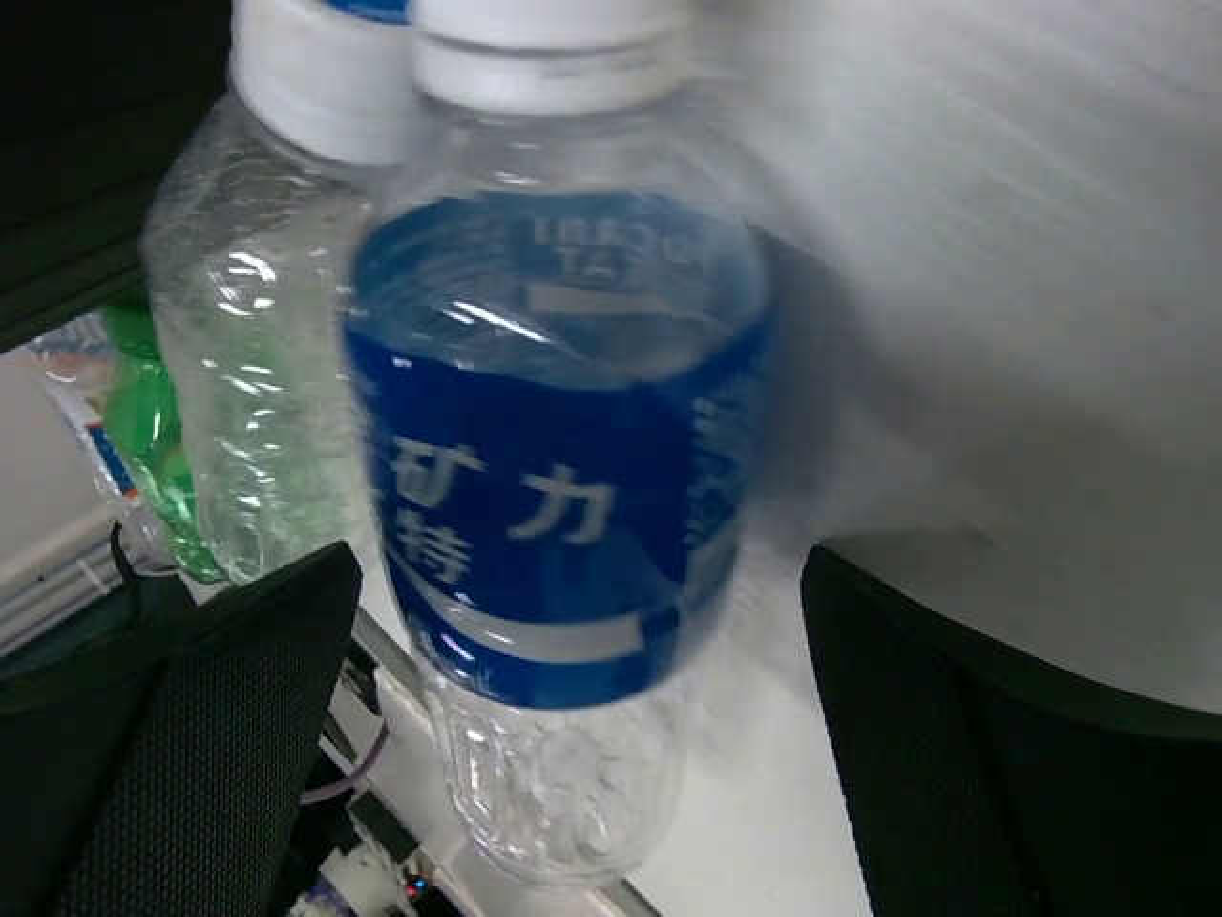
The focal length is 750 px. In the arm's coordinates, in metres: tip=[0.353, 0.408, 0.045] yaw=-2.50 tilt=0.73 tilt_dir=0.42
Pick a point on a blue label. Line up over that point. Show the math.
Blue label: pixel (558, 516)
Going straight down, the gripper lands at: (579, 553)
Offset right in the image ≈ 0.018 m (measured in the arm's xy plane; from this camera angle, the point appears left of the landing spot)
Offset up in the image ≈ 0.040 m
Image right, in the arm's axes = (cos(yaw), sin(yaw)) = (cos(-2.50), sin(-2.50)) = (-0.801, -0.598)
Image up, in the arm's axes = (-sin(yaw), cos(yaw)) = (0.598, -0.801)
Move = offset right × image right + offset up × image up = 0.018 × (-0.801, -0.598) + 0.040 × (0.598, -0.801) = (0.010, -0.043) m
Goal = tip + move = (0.353, 0.408) + (0.010, -0.043) = (0.363, 0.365) m
Distance to move = √(0.010² + (-0.043)²) = 0.044 m
Lined up already (within 0.02 m)? 0.044 ≥ 0.02, so no
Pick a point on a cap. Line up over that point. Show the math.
Cap: pixel (319, 71)
Going straight down, the gripper lands at: (579, 553)
Offset right in the image ≈ -0.032 m
Offset up in the image ≈ 0.085 m
Image right, in the arm's axes = (cos(yaw), sin(yaw)) = (cos(-2.50), sin(-2.50)) = (-0.801, -0.598)
Image up, in the arm's axes = (-sin(yaw), cos(yaw)) = (0.598, -0.801)
Move = offset right × image right + offset up × image up = -0.032 × (-0.801, -0.598) + 0.085 × (0.598, -0.801) = (0.076, -0.049) m
Goal = tip + move = (0.353, 0.408) + (0.076, -0.049) = (0.429, 0.359) m
Distance to move = √(0.076² + (-0.049)²) = 0.090 m
Lined up already (within 0.02 m)? 0.090 ≥ 0.02, so no
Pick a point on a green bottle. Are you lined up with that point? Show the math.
Green bottle: pixel (142, 425)
Going straight down, the gripper lands at: (579, 553)
Offset right in the image ≈ -0.198 m
Offset up in the image ≈ -0.059 m (measured in the arm's xy plane; from this camera angle, the point appears above the landing spot)
Image right, in the arm's axes = (cos(yaw), sin(yaw)) = (cos(-2.50), sin(-2.50)) = (-0.801, -0.598)
Image up, in the arm's axes = (-sin(yaw), cos(yaw)) = (0.598, -0.801)
Move = offset right × image right + offset up × image up = -0.198 × (-0.801, -0.598) + (-0.059) × (0.598, -0.801) = (0.123, 0.166) m
Goal = tip + move = (0.353, 0.408) + (0.123, 0.166) = (0.476, 0.574) m
Distance to move = √(0.123² + 0.166²) = 0.207 m
Lined up (within 0.02 m)? 0.207 ≥ 0.02, so no
